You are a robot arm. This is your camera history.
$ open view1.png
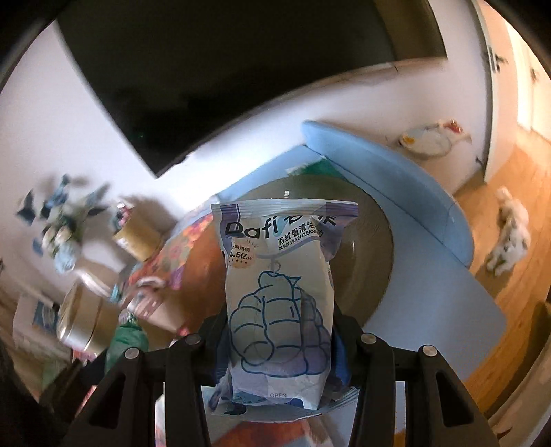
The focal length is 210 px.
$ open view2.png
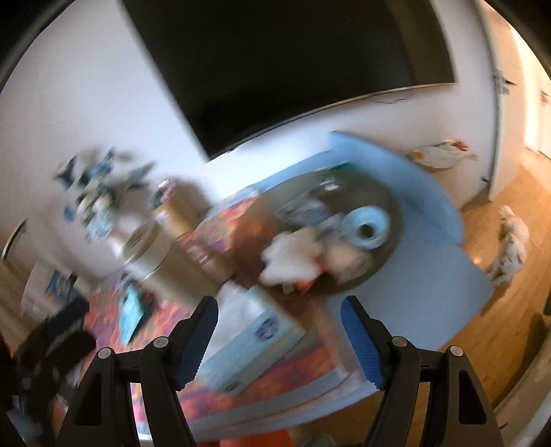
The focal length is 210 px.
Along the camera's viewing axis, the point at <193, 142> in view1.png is 343 mm out.
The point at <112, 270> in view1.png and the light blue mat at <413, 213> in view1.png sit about 697 mm from each other.
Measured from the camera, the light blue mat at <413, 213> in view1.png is 266 mm away.
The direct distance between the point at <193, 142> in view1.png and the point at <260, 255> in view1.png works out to 340 mm.
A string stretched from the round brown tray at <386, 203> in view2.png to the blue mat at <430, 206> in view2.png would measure 101 mm.
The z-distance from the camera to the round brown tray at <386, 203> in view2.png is 286 mm.
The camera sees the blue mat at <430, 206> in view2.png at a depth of 293 mm.
